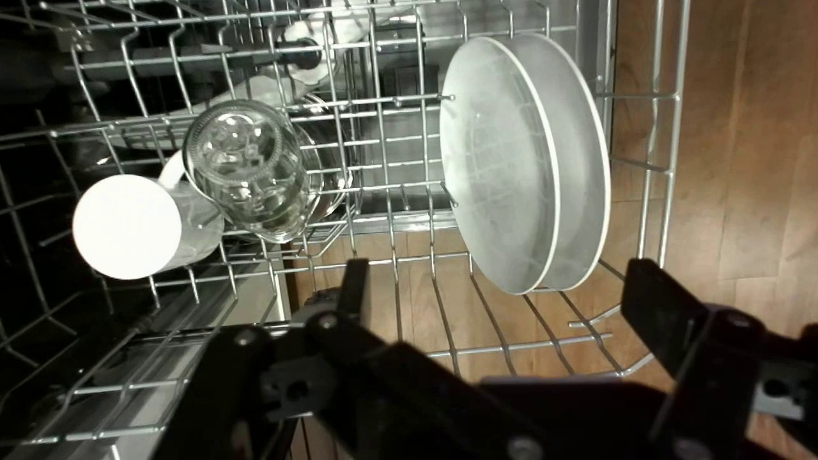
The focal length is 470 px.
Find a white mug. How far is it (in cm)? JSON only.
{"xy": [149, 225], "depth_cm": 36.0}
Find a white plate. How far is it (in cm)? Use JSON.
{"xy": [498, 157], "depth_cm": 36.7}
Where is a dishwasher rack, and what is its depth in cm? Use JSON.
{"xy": [92, 423], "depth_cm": 33.0}
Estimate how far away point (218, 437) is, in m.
0.079
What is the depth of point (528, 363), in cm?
124.9
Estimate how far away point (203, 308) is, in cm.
48.4
